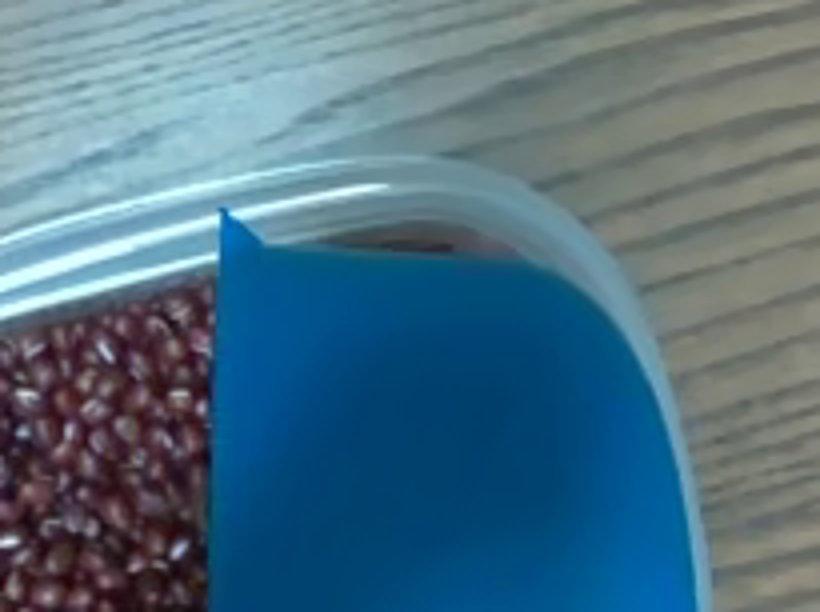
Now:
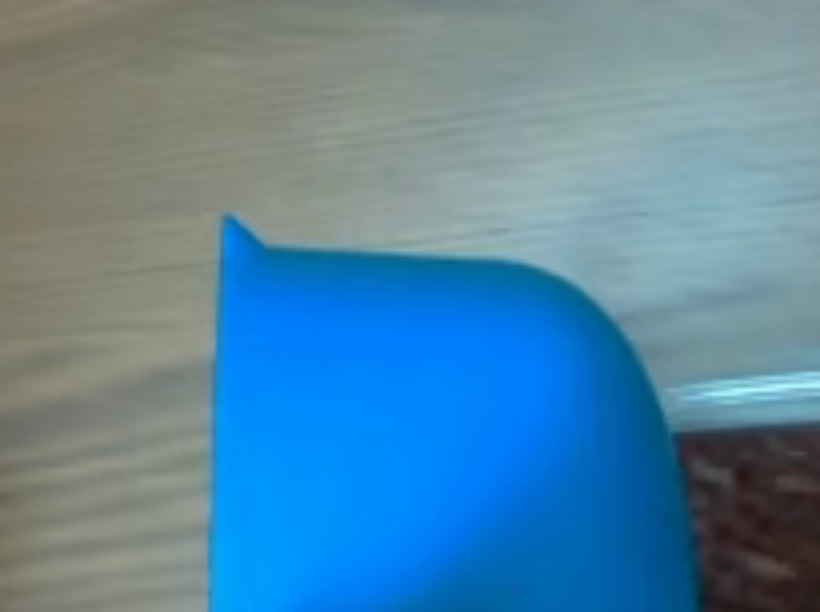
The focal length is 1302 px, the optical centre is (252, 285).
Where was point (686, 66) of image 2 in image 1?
out of view
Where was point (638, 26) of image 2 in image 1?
out of view
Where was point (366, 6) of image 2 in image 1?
out of view
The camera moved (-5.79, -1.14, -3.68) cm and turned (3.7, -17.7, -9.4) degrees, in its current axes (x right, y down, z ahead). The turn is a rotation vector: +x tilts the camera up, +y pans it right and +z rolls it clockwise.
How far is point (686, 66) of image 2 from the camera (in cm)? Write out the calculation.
In image 1: out of view, so can't triangulate
Depth by eye ~ 33.3 cm
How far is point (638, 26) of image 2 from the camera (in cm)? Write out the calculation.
In image 1: out of view, so can't triangulate
Depth by eye ~ 33.7 cm
